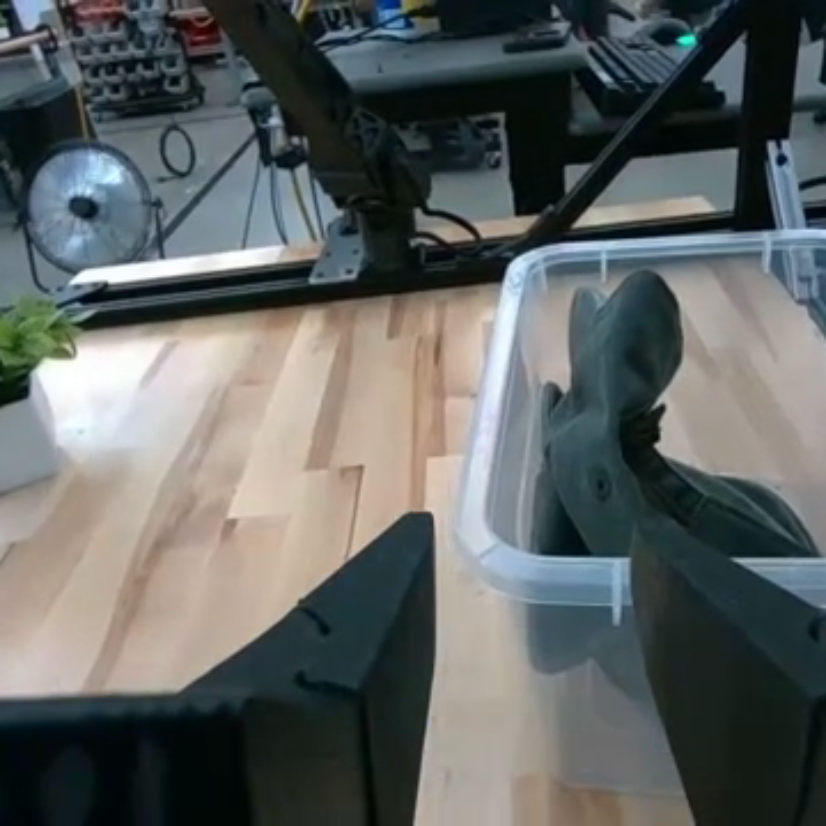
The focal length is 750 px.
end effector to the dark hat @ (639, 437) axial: 16 cm
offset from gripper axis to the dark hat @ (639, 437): 5 cm right; 4 cm down
